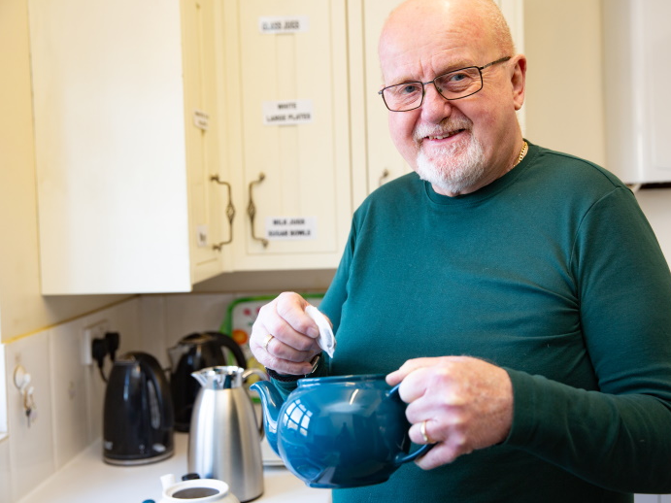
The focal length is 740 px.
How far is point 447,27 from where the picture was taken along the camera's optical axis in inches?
39.6

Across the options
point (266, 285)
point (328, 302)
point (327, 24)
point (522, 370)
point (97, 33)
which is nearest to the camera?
point (522, 370)

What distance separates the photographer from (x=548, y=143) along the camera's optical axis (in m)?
2.26

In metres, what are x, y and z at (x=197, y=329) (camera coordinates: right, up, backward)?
(-0.45, -0.25, -2.39)

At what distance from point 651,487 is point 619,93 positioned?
153 cm

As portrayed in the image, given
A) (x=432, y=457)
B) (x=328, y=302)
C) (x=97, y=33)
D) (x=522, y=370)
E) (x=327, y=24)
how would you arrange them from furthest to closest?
(x=327, y=24) > (x=97, y=33) > (x=328, y=302) > (x=522, y=370) > (x=432, y=457)

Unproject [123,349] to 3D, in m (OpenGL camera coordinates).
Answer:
(-0.64, -0.29, -2.24)

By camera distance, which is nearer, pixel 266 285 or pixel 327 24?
pixel 327 24

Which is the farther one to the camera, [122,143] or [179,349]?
[179,349]

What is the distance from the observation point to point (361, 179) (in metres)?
2.00

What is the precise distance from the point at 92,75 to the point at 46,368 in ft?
2.20

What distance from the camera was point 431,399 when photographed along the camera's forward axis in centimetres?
73

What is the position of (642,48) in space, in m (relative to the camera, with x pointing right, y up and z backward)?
(0.84, 0.56, -1.98)

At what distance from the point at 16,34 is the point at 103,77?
0.64 ft

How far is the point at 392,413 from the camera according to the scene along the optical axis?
81 cm

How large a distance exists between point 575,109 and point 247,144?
1.02 meters

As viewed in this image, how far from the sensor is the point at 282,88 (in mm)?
1991

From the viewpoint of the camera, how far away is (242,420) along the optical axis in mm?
1576

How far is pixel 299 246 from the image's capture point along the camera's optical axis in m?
2.03

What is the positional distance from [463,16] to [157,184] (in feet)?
2.97

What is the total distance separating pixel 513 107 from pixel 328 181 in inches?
38.8

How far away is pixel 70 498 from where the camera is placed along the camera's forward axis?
157cm

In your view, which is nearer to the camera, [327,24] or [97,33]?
[97,33]
